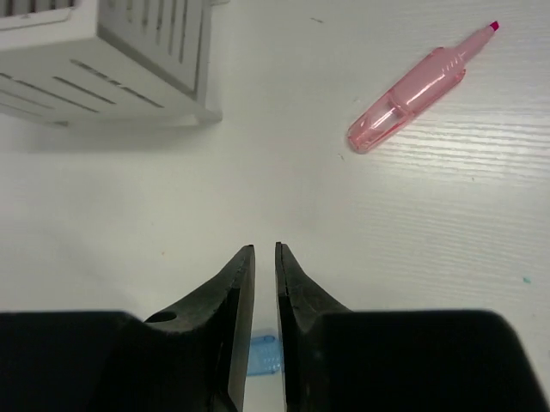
Query: How much jaw opening does the pink-capped highlighter require? Measure in mm.
Result: approx. 26 mm
Query: Along the viewing direction, how far away is the pink-capped highlighter? Measure in mm.
Result: approx. 217 mm
